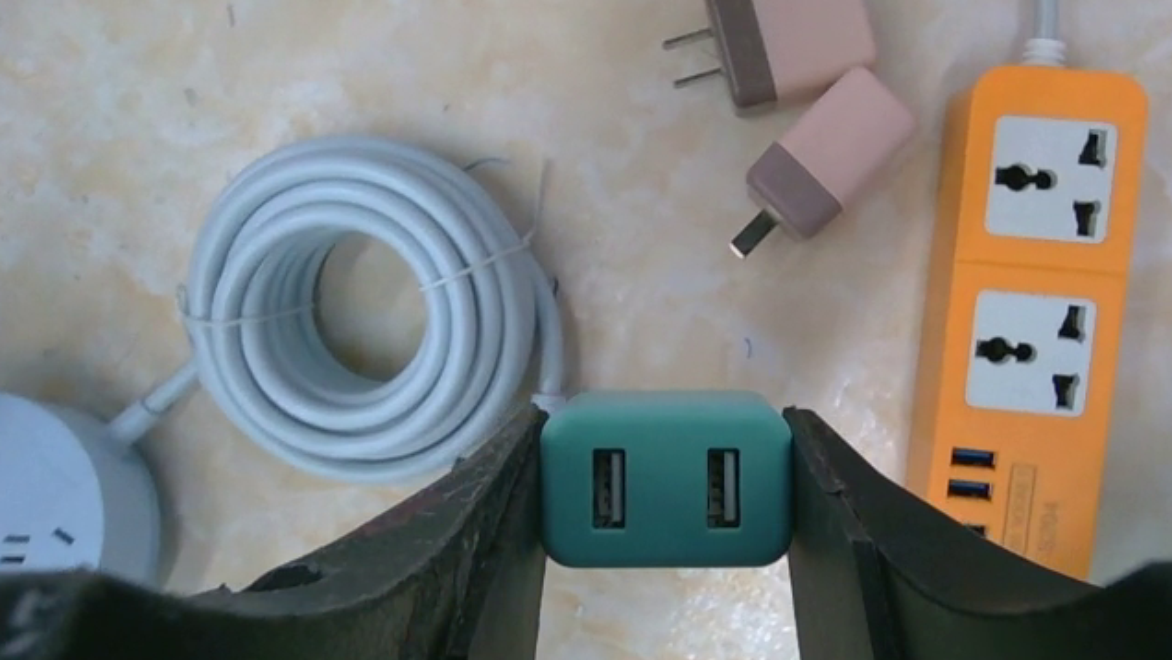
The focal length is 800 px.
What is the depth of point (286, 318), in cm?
25.2
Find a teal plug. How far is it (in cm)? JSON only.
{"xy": [662, 459], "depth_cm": 12.3}
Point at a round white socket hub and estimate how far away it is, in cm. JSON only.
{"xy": [34, 487], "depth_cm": 25.8}
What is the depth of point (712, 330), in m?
0.266
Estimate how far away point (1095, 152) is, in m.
0.225
